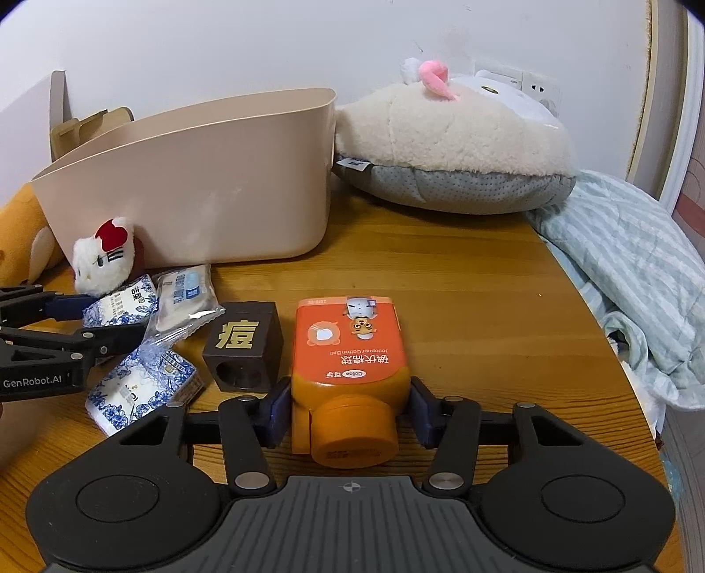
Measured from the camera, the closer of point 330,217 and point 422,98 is point 422,98.
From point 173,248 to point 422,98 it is twenty-four centimetres.
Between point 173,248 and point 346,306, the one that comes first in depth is point 346,306.
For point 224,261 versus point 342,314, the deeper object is point 224,261.
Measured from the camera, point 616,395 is sixteen centimetres away.
